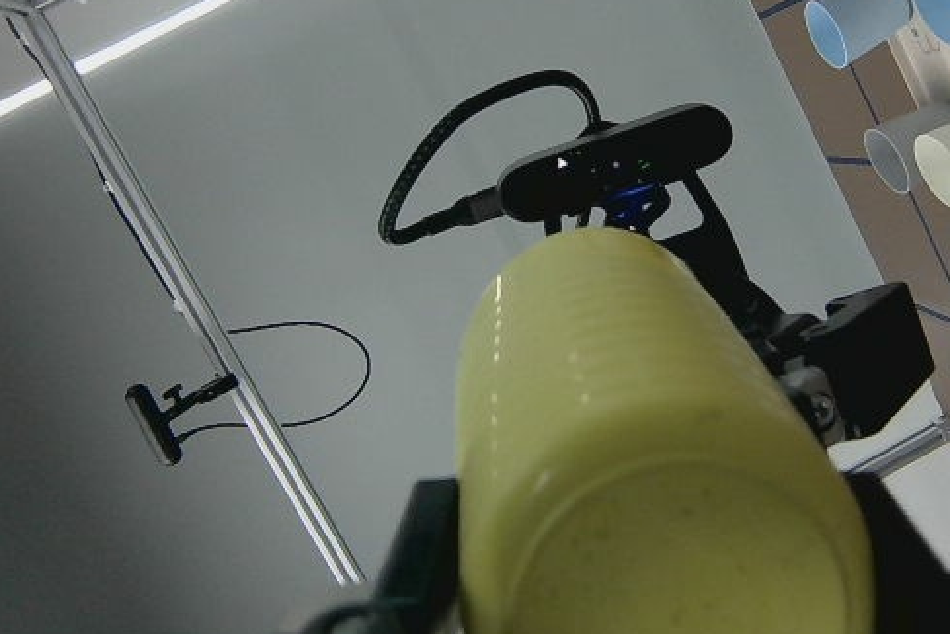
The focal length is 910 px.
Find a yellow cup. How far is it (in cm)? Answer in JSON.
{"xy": [660, 512], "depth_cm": 11.3}
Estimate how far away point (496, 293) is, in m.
0.19
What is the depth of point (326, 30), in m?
2.29
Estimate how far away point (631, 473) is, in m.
0.11
